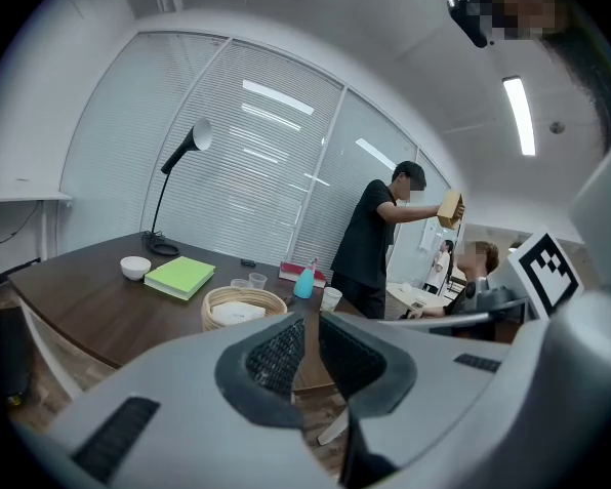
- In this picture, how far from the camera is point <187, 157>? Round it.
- 30 in
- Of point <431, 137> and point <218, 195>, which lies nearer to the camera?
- point <218, 195>
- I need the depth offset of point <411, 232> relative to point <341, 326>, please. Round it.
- 61 in
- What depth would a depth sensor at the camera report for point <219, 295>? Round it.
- 14 in
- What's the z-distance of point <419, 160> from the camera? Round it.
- 57 in
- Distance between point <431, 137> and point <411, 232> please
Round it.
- 55 in
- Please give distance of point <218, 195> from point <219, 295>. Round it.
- 30 in
